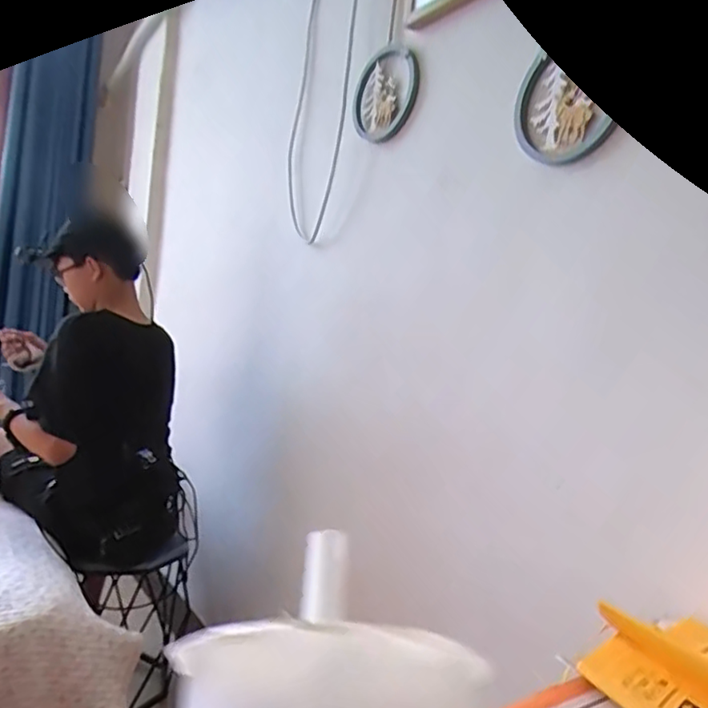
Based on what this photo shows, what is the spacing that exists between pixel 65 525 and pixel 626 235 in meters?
1.409

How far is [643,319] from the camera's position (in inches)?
34.57

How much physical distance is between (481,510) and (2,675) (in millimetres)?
828

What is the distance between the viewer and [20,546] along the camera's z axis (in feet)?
4.390

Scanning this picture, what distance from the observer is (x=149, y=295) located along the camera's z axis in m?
1.633

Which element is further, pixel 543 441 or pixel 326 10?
pixel 326 10

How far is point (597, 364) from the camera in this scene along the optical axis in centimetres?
89.2

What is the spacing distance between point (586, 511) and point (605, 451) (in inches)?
3.49

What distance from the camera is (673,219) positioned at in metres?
0.847

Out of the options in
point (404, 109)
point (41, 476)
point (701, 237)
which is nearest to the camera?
point (701, 237)

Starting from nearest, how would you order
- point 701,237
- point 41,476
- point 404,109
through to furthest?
1. point 701,237
2. point 404,109
3. point 41,476

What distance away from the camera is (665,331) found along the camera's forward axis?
2.867 ft

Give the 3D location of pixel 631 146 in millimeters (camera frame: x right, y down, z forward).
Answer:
(382, -285, 854)

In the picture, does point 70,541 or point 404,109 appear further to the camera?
point 70,541

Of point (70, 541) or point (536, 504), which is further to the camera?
point (70, 541)

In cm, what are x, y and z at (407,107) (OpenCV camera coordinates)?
(10.8, -50.1, 126.3)

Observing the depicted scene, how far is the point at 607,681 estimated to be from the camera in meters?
0.580

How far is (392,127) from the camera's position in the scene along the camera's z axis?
1.286 m

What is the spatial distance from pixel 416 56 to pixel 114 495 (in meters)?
1.199

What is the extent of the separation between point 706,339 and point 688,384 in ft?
0.221

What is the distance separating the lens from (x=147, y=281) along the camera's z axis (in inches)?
60.69

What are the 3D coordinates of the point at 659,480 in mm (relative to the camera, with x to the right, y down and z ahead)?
(424, 175, 861)

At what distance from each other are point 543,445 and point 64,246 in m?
1.182
